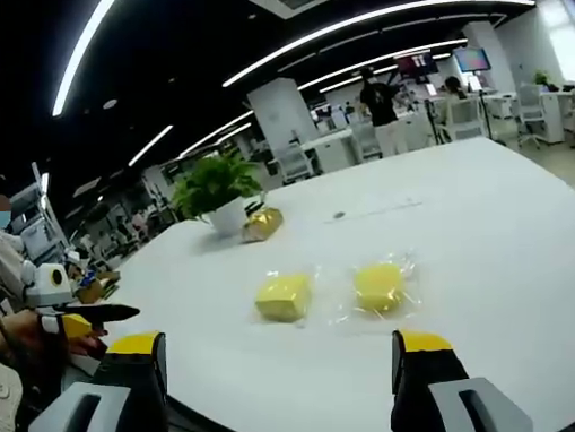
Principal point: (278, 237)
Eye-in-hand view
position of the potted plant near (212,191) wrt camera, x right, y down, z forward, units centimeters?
[-22.9, -13.6, 80.7]

